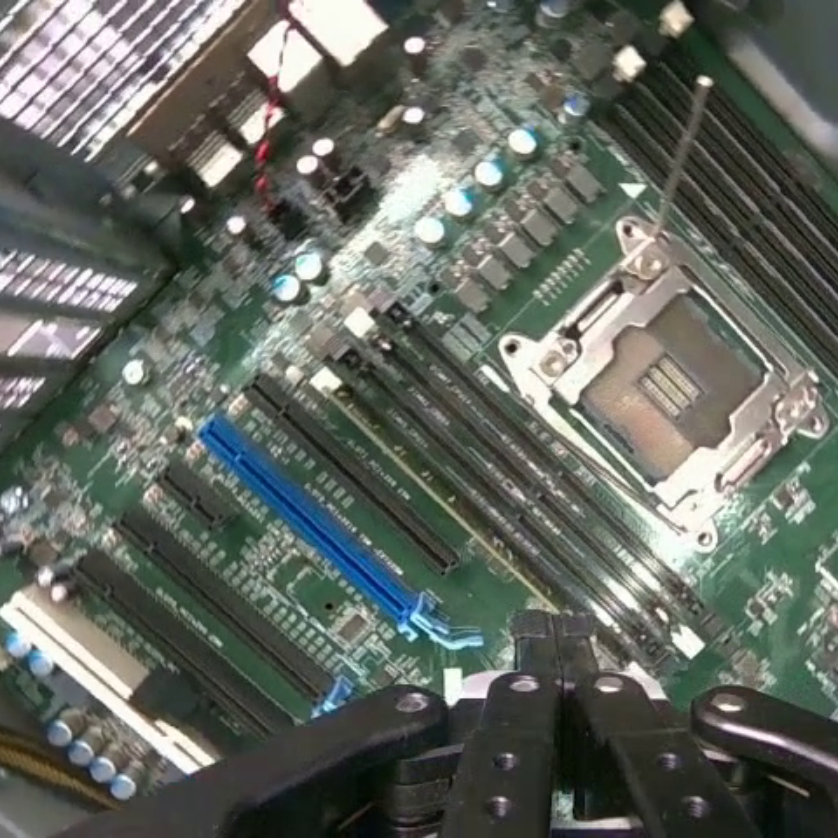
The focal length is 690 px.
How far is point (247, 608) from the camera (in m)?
0.231
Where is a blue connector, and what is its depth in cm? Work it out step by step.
Pixel: (405, 606)
Opposite edges: (200, 429), (458, 649)
Apparent span = √((458 - 200)² + (649 - 429)²) = 339 px
Actual span ≈ 10.8 cm
Distance from the camera = focal length · actual span / apparent span = 690 · 10.8 / 339 = 22.0 cm
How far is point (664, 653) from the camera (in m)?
0.237
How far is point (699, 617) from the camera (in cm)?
24.1
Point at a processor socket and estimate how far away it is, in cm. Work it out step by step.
Pixel: (662, 376)
Opposite edges: (583, 298), (755, 472)
Apparent span = √((755 - 583)² + (472 - 298)²) = 245 px
Actual span ≈ 8.4 cm
Distance from the camera = focal length · actual span / apparent span = 690 · 8.4 / 245 = 23.7 cm
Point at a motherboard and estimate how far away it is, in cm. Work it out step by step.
Pixel: (447, 384)
Opposite edges: (174, 765), (833, 179)
Apparent span = √((833 - 174)² + (765 - 179)²) = 882 px
Actual span ≈ 29.5 cm
Distance from the camera = focal length · actual span / apparent span = 690 · 29.5 / 882 = 23.1 cm
